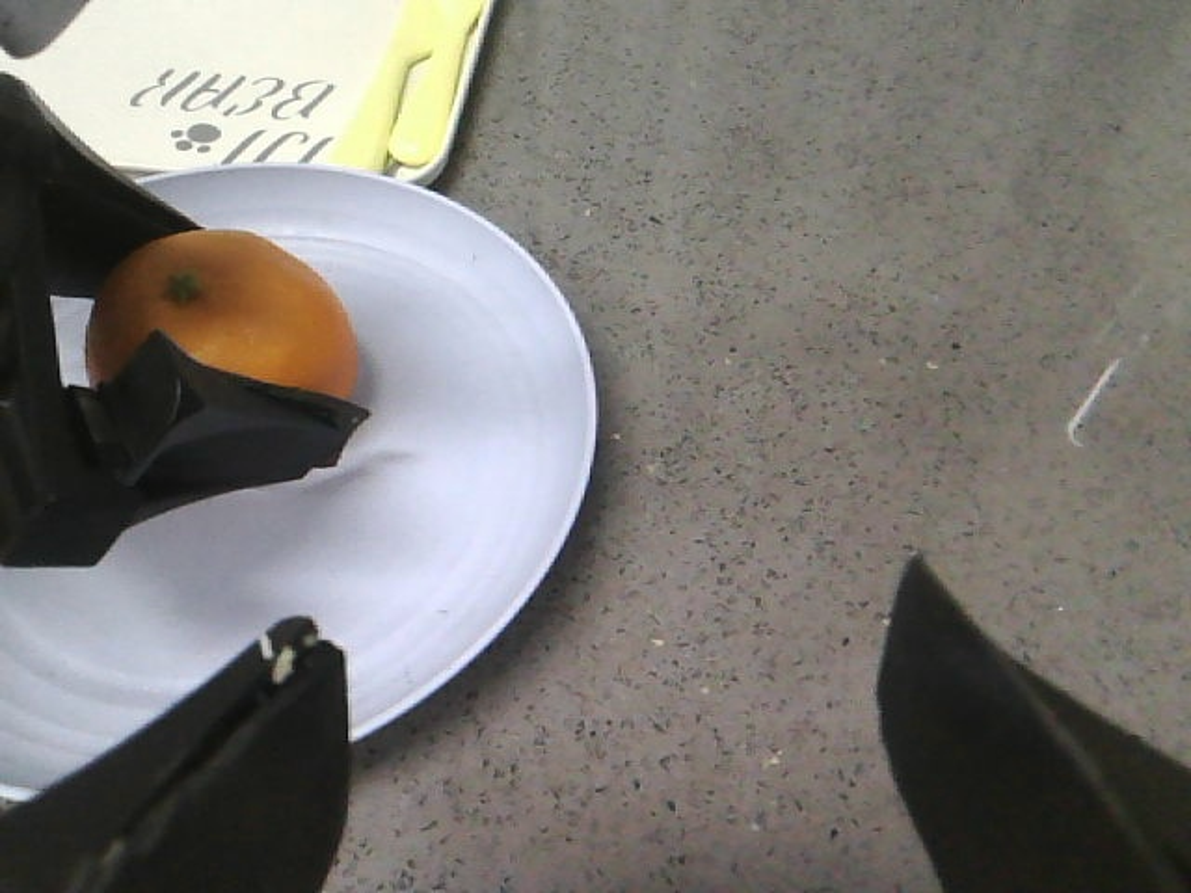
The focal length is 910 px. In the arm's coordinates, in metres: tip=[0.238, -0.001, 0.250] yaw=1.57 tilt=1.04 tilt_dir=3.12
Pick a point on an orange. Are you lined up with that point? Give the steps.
Orange: pixel (237, 302)
Spot straight below the gripper: below the image
Gap right in the image ≈ -0.099 m
Gap up in the image ≈ 0.140 m
Image right, in the arm's axes = (cos(yaw), sin(yaw)) = (cos(1.57), sin(1.57)) = (0.001, 1.000)
Image up, in the arm's axes = (-sin(yaw), cos(yaw)) = (-1.000, 0.001)
Move = gap right × image right + gap up × image up = -0.099 × (0.001, 1.000) + 0.140 × (-1.000, 0.001) = (-0.140, -0.099) m
Goal = tip + move = (0.238, -0.001) + (-0.140, -0.099) = (0.098, -0.100) m
Length of the move = √((-0.140)² + (-0.099)²) = 0.171 m
Lined up (within 0.02 m)? 0.171 ≥ 0.02, so no
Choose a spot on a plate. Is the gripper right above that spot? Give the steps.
Plate: pixel (412, 547)
Spot straight below the gripper: below the image
Gap right in the image ≈ -0.055 m
Gap up in the image ≈ 0.098 m
Image right, in the arm's axes = (cos(yaw), sin(yaw)) = (cos(1.57), sin(1.57)) = (0.001, 1.000)
Image up, in the arm's axes = (-sin(yaw), cos(yaw)) = (-1.000, 0.001)
Move = gap right × image right + gap up × image up = -0.055 × (0.001, 1.000) + 0.098 × (-1.000, 0.001) = (-0.098, -0.055) m
Goal = tip + move = (0.238, -0.001) + (-0.098, -0.055) = (0.140, -0.056) m
Length of the move = √((-0.098)² + (-0.055)²) = 0.112 m
Lined up (within 0.02 m)? 0.112 ≥ 0.02, so no
